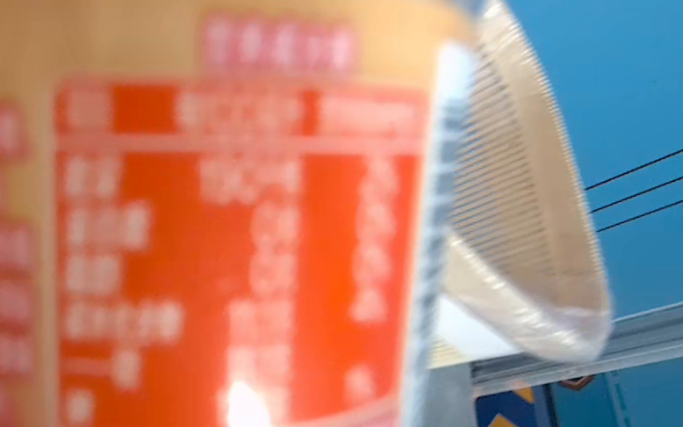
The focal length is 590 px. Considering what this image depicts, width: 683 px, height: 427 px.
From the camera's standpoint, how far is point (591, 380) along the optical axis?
956 mm

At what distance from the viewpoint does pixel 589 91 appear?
0.658 metres

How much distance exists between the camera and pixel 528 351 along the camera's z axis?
1.067 ft

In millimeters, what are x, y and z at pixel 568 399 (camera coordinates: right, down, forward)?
(289, 244, 957)

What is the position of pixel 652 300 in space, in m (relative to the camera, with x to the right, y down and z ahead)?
(0.356, 0.108, 0.906)

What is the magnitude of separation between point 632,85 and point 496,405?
50.8 centimetres

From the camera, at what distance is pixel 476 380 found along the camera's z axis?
1.017 m

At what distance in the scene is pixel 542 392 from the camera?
3.217 ft

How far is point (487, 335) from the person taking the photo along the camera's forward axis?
0.314m

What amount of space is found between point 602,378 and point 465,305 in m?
0.738

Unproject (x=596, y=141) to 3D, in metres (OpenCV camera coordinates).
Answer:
(0.226, -0.060, 0.706)

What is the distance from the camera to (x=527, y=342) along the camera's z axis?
1.044 feet

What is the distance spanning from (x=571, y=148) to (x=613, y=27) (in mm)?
132

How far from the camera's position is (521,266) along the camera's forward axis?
1.365 ft

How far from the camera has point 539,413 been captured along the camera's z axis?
0.965m
